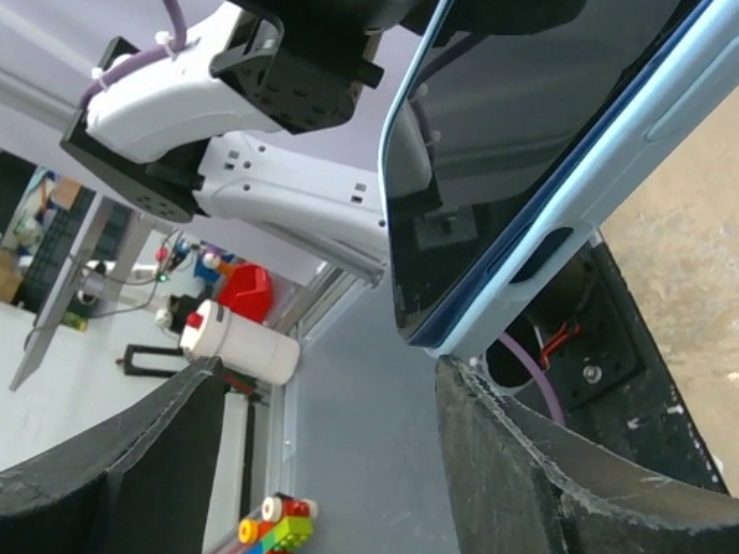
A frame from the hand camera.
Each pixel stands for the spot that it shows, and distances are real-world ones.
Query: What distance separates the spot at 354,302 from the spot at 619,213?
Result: 43.2 cm
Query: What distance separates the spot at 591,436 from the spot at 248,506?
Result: 275.5 cm
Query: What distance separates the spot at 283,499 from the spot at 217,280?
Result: 111.6 cm
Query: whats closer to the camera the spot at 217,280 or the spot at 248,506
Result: The spot at 217,280
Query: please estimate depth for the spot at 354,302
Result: 90.4 cm
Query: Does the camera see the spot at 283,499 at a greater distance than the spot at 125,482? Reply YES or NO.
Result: YES
